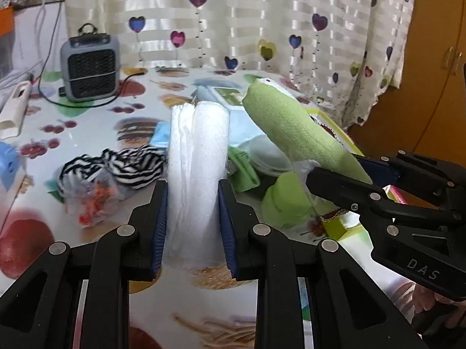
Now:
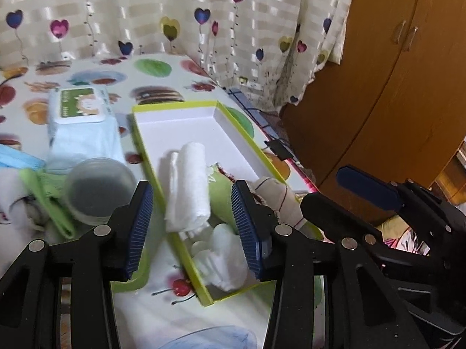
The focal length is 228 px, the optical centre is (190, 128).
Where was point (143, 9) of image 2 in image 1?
[247, 31]
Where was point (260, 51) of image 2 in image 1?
[335, 75]
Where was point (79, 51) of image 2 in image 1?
[190, 61]
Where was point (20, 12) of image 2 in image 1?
[142, 18]
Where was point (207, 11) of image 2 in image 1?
[299, 37]
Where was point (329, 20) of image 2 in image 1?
[390, 48]
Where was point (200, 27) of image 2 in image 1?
[293, 51]
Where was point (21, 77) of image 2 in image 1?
[144, 76]
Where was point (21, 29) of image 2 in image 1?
[142, 34]
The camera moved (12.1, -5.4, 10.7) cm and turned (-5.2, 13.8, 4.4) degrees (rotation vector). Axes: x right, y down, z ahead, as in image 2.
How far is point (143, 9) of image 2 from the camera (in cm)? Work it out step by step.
In image 1: (247, 31)
Lens distortion: too large to triangulate
Estimated depth ≈ 54.2 cm
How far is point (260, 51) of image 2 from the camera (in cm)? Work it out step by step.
In image 1: (335, 75)
Lens distortion: too large to triangulate
Estimated depth ≈ 76.7 cm
